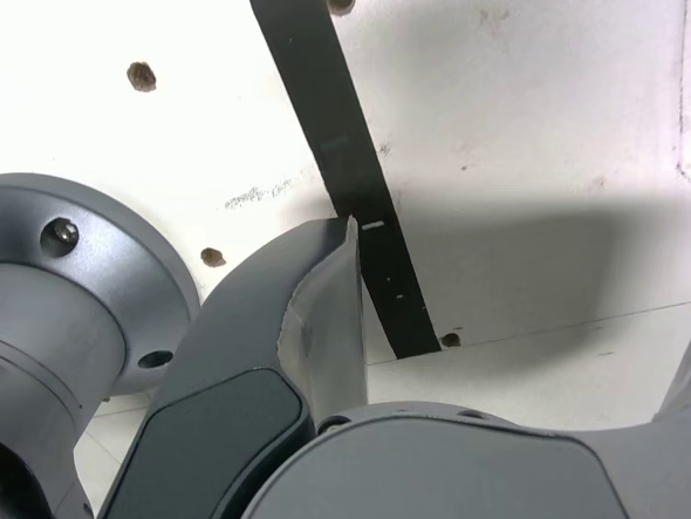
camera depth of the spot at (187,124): 0.15 metres.
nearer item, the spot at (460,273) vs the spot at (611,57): The spot at (611,57).
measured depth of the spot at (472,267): 0.17 metres.
